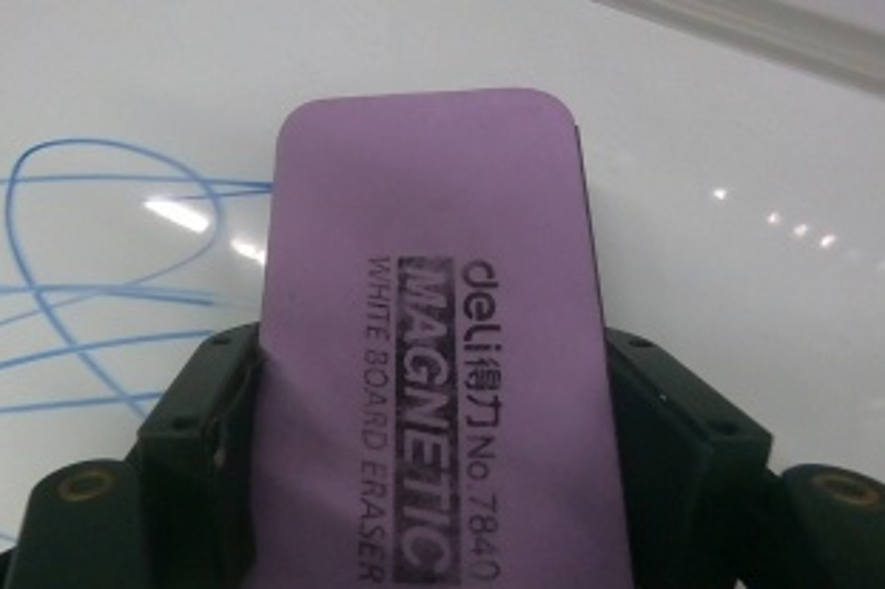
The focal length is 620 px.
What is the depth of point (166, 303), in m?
0.12
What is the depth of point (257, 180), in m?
0.13
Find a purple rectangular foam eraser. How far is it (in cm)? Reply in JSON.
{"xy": [442, 564], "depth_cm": 7.1}
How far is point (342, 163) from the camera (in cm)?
8.9
